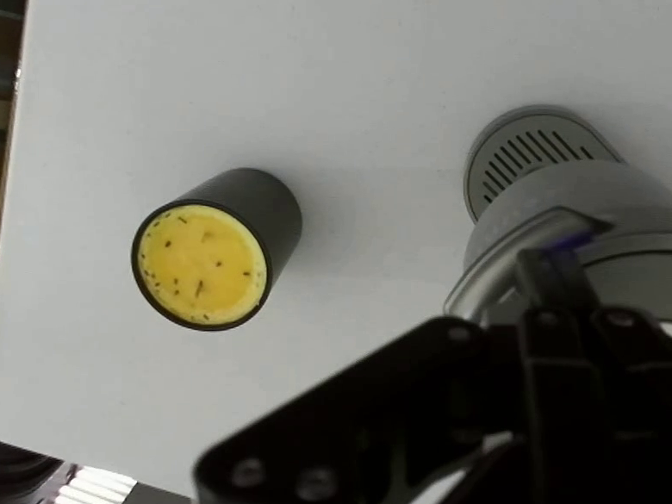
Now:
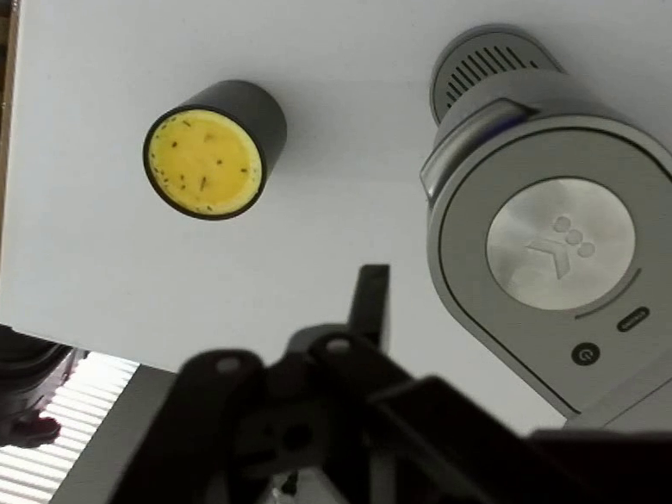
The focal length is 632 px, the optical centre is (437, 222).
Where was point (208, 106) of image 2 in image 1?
[207, 200]
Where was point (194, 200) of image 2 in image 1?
[188, 307]
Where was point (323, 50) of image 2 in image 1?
[344, 135]
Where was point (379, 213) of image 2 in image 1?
[405, 316]
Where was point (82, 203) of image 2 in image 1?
[75, 302]
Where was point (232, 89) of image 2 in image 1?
[239, 179]
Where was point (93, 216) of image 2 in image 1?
[87, 317]
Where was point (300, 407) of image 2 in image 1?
on the gripper
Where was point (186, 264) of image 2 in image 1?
[187, 372]
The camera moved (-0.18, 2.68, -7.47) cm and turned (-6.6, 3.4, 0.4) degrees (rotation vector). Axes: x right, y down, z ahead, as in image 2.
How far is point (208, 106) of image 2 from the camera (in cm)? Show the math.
In image 1: (207, 200)
Lens distortion: small
Without the rotation = (207, 200) rotated by (6.6, -3.4, -0.4) degrees = (160, 127)
Parallax in x = 160 - 208 = -48 px
Pixels from centre = 160 - 437 = -277 px
Depth = (focal length × move right - pixels from centre × move ahead) / parallax = (632 × (-0.18) - (-277) × (-7.47)) / (-48) = (-113.76 - 2069.19) / (-48) = -2182.95 / (-48) = 45.5 cm
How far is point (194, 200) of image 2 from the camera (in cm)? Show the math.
In image 1: (188, 307)
Lens distortion: small
Without the rotation = (188, 307) rotated by (6.6, -3.4, -0.4) degrees = (146, 237)
Parallax in x = 146 - 194 = -48 px
Pixels from centre = 146 - 437 = -291 px
Depth = (focal length × move right - pixels from centre × move ahead) / parallax = (632 × (-0.18) - (-291) × (-7.47)) / (-48) = (-113.76 - 2173.77) / (-48) = -2287.53 / (-48) = 47.7 cm
